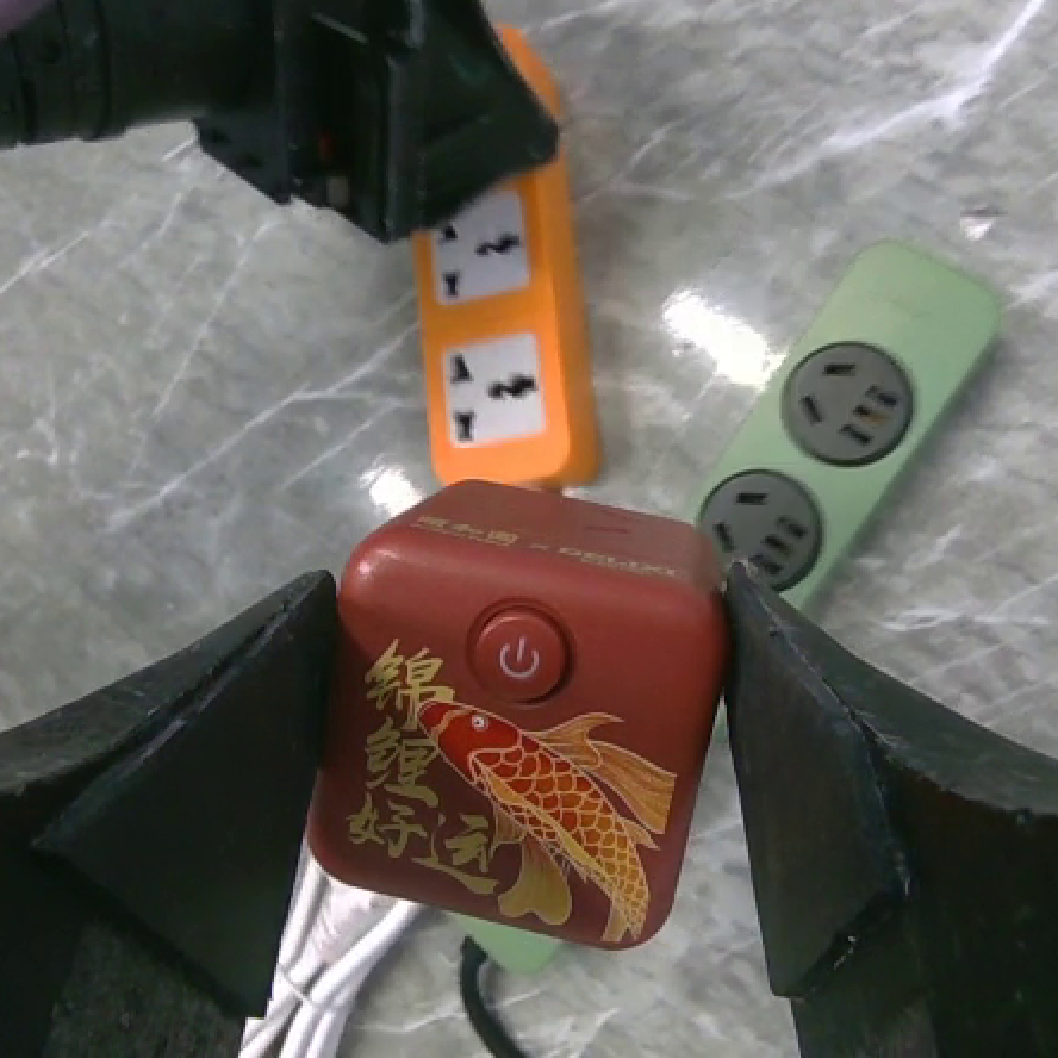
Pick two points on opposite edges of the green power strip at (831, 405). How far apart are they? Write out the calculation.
Real size ~ 4.6 cm
Edges: (780, 370), (911, 461)
Apparent size = sqrt((911 - 780)**2 + (461 - 370)**2) = 160 px
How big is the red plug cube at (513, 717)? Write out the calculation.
Real size ~ 6.5 cm
Edges: (470, 913), (562, 497)
Apparent size = sqrt((562 - 470)**2 + (913 - 497)**2) = 426 px
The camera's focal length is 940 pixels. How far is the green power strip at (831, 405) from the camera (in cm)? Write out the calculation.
Depth = focal length * real size / apparent size = 940 * 4.6 / 160 = 27.0 cm
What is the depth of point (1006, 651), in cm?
27.6
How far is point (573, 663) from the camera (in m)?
0.127
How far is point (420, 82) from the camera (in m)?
0.232
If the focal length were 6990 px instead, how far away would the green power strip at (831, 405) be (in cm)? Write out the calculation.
Depth = focal length * real size / apparent size = 6990 * 4.6 / 160 = 201.0 cm
